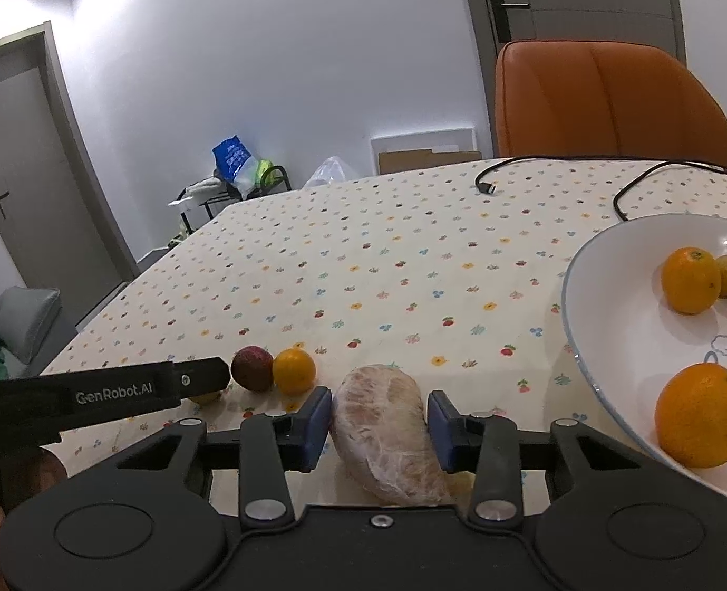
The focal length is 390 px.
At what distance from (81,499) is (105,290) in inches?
116.66

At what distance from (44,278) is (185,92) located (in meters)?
1.472

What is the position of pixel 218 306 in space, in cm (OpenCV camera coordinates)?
(-12.2, 0.9, 31.6)

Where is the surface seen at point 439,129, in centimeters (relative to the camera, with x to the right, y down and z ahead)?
(31.7, -70.8, 155.5)

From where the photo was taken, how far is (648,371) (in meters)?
0.150

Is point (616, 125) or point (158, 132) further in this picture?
point (158, 132)

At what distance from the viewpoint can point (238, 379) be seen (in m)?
0.214

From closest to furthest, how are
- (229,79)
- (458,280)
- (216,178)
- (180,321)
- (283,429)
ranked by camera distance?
(283,429), (458,280), (180,321), (229,79), (216,178)

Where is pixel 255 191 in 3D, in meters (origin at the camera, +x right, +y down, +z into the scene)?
(-0.529, -0.504, 1.829)

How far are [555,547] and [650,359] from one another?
161mm

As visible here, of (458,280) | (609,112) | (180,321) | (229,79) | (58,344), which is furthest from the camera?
(229,79)

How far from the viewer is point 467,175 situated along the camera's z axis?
0.425 m

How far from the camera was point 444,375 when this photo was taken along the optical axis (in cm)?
19.4

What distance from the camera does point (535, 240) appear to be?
0.919 feet

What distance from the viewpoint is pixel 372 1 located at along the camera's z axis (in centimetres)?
129.5

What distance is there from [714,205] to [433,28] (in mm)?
1438

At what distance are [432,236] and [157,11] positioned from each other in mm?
2265

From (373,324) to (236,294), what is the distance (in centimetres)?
14.2

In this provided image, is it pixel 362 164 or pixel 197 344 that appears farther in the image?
pixel 362 164

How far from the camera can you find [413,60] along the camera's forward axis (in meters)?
1.412

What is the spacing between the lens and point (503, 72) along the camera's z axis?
1.537 feet

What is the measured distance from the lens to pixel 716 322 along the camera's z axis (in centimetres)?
15.5

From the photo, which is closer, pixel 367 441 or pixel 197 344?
pixel 367 441
